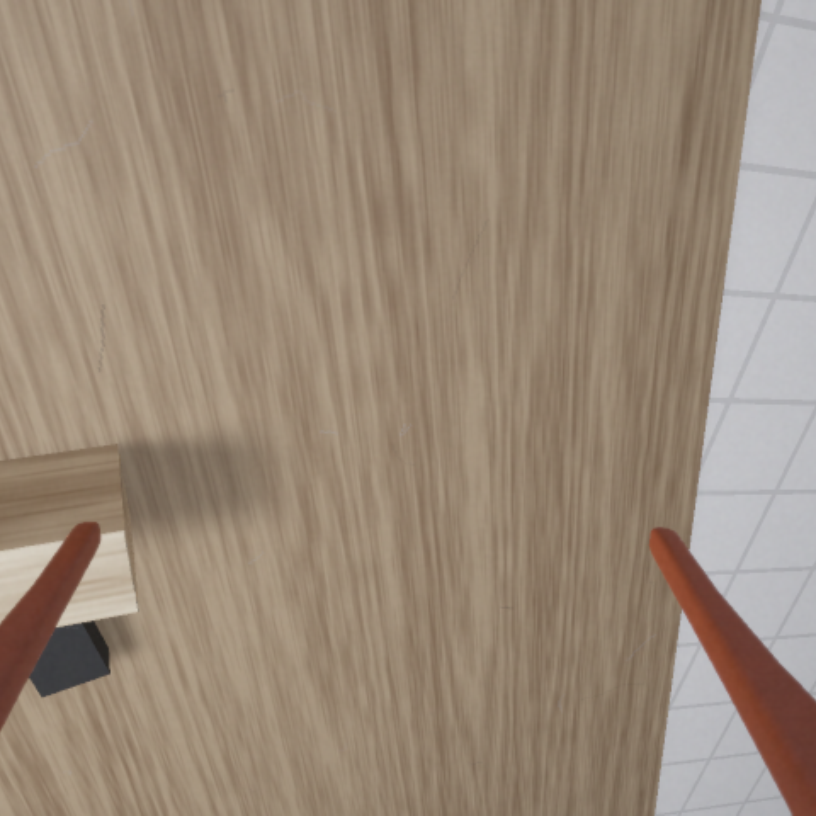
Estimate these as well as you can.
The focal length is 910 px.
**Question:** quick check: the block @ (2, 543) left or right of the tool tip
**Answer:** left

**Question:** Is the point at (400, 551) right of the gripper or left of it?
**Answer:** right

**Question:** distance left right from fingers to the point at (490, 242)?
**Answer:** right by 1.4 inches

